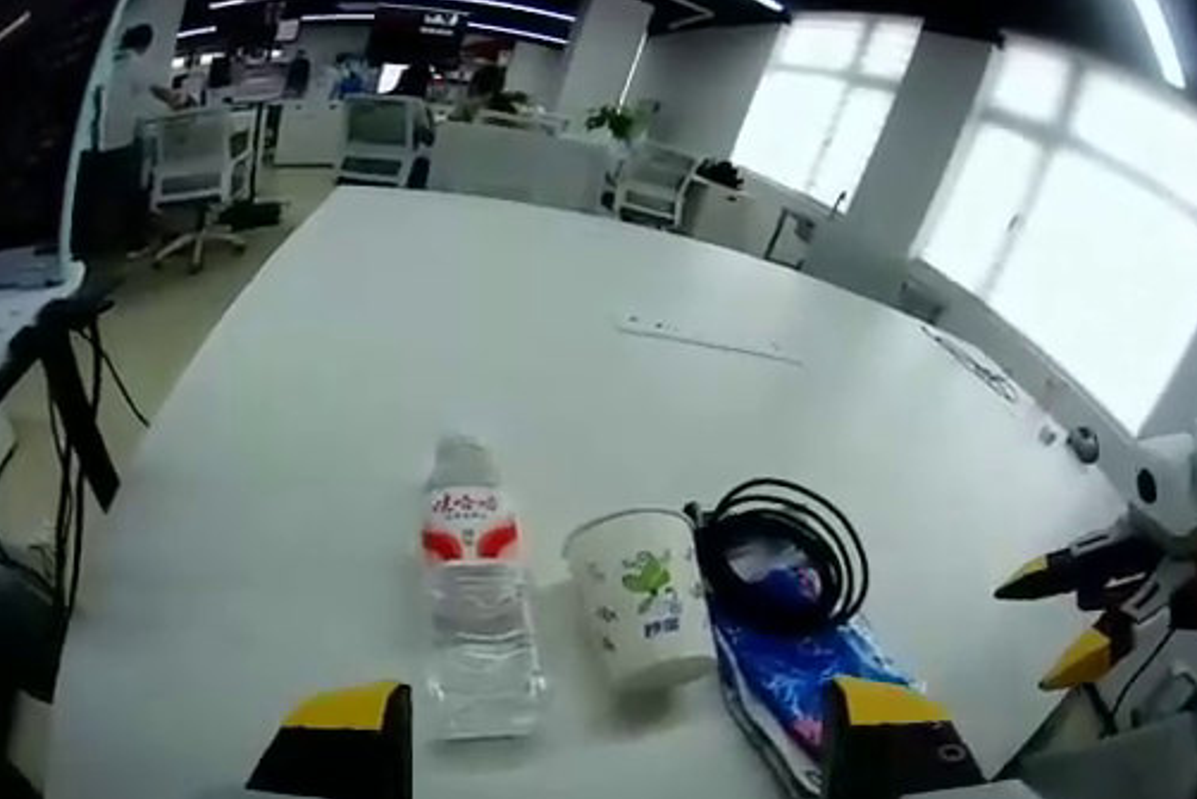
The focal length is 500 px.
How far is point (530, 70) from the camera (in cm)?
418.6
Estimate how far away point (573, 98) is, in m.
4.18
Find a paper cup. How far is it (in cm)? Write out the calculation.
Location: (633, 561)
Opposite edges: (582, 610), (701, 587)
Span in pixels = √((701 − 582)² + (610 − 587)²) = 121 px
Physical span ≈ 5.9 cm
Depth = focal length × physical span ÷ span in pixels = 500 × 5.9 ÷ 121 = 24.4 cm
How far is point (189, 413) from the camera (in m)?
0.27
